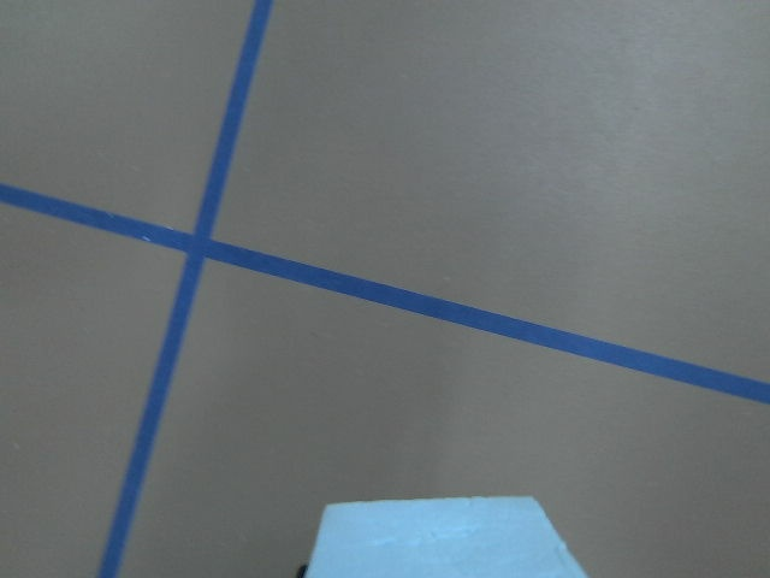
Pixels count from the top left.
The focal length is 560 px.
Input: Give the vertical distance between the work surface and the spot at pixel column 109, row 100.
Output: 0.0 centimetres
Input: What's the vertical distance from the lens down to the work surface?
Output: 29.4 centimetres
